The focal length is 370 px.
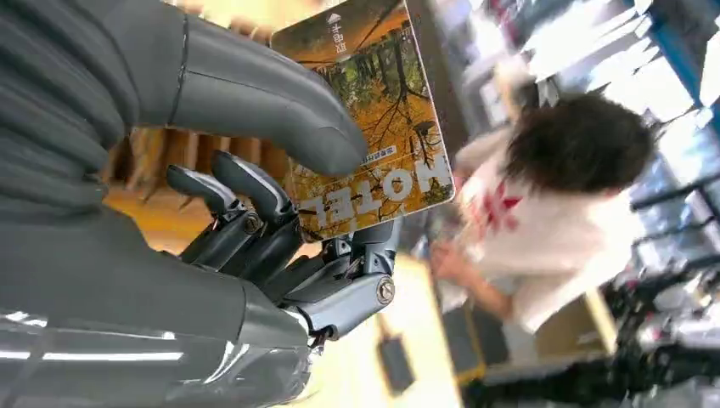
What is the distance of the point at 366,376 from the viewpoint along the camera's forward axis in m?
0.49

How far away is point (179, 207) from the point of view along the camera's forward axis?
35.1 cm

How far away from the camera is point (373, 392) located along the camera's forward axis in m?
0.49

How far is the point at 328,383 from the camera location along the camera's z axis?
429 millimetres
